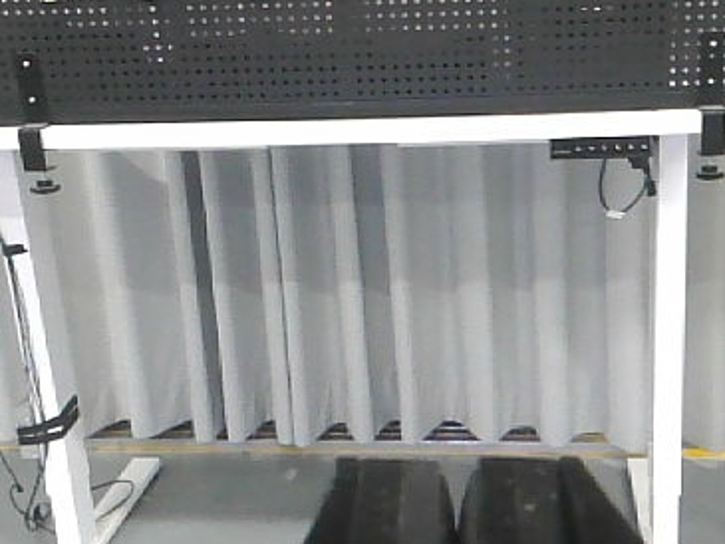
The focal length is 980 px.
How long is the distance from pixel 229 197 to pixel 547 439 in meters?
0.860

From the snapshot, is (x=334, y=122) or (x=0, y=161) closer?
(x=334, y=122)

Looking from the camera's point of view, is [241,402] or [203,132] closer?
[203,132]

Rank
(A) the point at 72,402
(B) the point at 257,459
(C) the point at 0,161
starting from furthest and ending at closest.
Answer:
(B) the point at 257,459 → (A) the point at 72,402 → (C) the point at 0,161

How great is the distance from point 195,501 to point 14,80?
3.374 feet

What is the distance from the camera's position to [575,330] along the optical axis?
206.8 cm

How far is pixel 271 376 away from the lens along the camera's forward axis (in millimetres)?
2192

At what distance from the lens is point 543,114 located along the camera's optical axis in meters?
1.265

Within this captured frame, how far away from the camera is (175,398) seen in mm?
2310

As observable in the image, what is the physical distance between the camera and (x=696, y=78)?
122.3 centimetres

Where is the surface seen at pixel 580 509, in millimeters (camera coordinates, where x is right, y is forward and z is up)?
(22, 100, -25)

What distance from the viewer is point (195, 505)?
2058 millimetres

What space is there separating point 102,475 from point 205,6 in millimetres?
1257

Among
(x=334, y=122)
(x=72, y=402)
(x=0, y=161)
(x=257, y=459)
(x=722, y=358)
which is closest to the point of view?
(x=334, y=122)

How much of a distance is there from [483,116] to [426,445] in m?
1.058

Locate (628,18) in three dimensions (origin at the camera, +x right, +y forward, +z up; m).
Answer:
(0.335, 1.214, 0.320)

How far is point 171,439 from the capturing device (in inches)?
90.50

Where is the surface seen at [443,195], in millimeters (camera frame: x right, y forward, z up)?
(167, 2012, 158)

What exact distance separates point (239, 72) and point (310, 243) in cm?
81.1

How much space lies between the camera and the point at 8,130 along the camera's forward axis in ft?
4.485

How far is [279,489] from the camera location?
2.091 metres

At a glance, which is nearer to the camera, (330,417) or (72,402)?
(72,402)

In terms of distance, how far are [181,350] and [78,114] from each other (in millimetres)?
979
